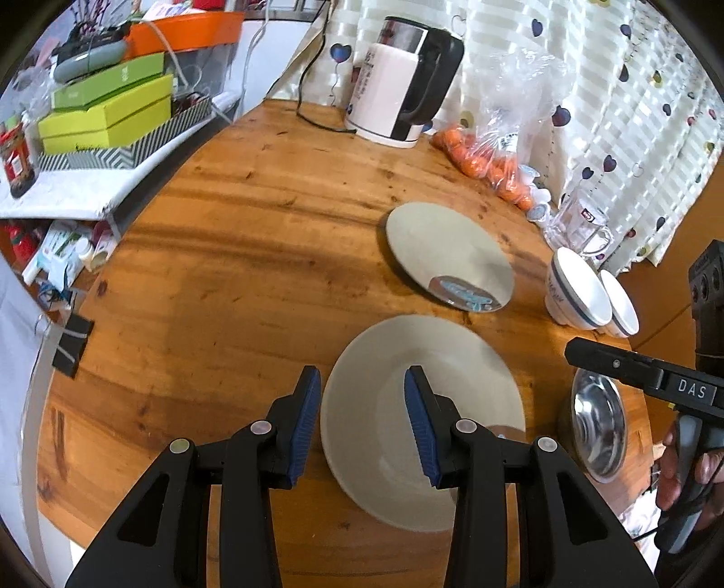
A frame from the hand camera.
1. For this image, determine the depth of the round wooden table at (235, 272).
Relative to the camera, the round wooden table at (235, 272) sits at a depth of 8.1 in.
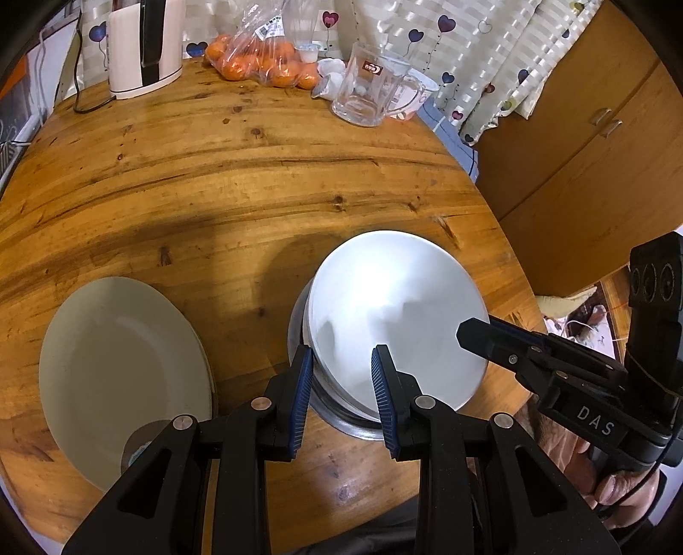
2. For this image, determine the depth of the white plate at (396, 316).
Relative to the camera, the white plate at (396, 316) sits at a depth of 6.8 in.
